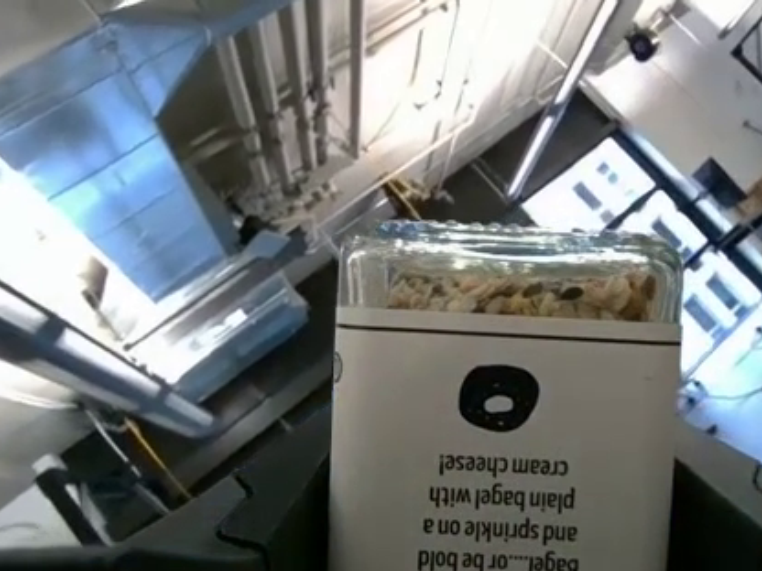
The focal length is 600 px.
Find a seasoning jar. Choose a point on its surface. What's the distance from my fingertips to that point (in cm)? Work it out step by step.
Where the fingertips would meet: pixel (489, 425), depth ≈ 10.9 cm
Seasoning jar: pixel (504, 420), depth ≈ 7.1 cm
Ahead = object depth - fingertip depth = 7.1 - 10.9 = -3.8 cm
Right of the fingertips ≈ -0.2 cm
Down from the fingertips ≈ -0.7 cm
Straight-line distance = sqrt(ahead^2 + right^2 + down^2) = sqrt((-3.8)^2 + (-0.2)^2 + (-0.7)^2) = 3.9 cm
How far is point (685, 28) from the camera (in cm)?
450.8
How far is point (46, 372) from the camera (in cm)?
236.2
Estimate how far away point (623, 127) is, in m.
4.91
